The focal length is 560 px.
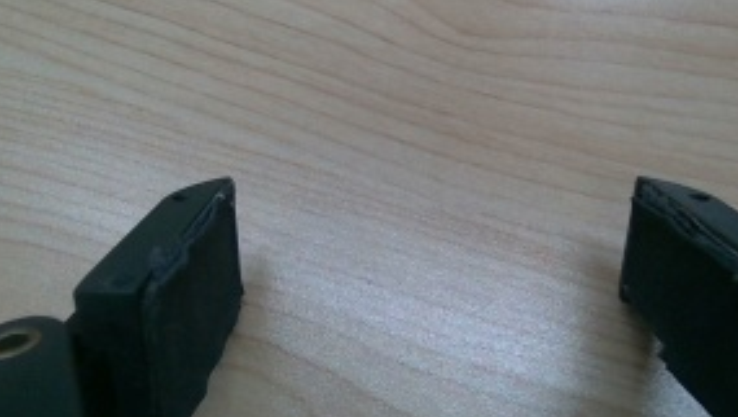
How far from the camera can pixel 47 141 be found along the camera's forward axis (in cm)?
12.6

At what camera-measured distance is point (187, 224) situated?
77 mm

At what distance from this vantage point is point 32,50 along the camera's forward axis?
13.8 centimetres

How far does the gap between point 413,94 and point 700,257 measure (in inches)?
2.89

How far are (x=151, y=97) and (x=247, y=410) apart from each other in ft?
0.24

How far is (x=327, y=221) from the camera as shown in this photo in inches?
4.54

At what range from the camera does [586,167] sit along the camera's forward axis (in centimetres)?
11.9

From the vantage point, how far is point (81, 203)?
4.67 inches

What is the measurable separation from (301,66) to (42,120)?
0.197 feet

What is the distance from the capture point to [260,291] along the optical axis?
0.358 feet

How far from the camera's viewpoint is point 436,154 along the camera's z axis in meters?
0.12

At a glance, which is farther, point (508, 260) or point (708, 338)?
point (508, 260)

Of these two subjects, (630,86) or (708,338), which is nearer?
(708,338)

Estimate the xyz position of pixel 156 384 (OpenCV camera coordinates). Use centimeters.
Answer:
(-2.4, 2.0, 6.6)

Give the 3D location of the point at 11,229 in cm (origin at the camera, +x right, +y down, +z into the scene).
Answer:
(-7.3, 0.4, 11.6)

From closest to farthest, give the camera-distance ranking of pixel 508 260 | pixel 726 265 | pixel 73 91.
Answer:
1. pixel 726 265
2. pixel 508 260
3. pixel 73 91

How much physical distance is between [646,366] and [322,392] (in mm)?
58

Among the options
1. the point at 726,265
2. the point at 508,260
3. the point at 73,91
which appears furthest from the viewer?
the point at 73,91

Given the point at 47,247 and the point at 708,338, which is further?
the point at 47,247

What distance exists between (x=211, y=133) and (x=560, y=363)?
86mm

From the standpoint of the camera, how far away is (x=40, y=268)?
112mm

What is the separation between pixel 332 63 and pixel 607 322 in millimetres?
82

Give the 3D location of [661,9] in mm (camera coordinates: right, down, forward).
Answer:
(75, -51, 139)
